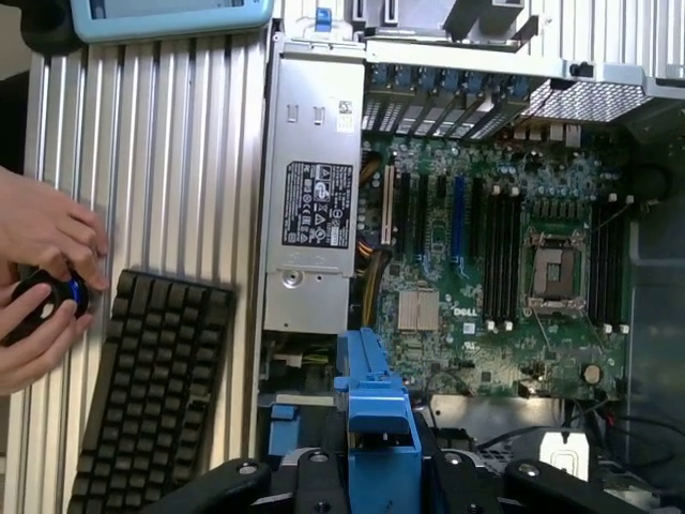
<question>Find a keyboard. Give the pixel, then the depth in centimeters. If it isn't there, say not visible.</question>
<answer><156, 390>, 44.1 centimetres</answer>
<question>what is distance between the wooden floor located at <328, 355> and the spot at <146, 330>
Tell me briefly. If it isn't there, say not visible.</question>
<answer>not visible</answer>
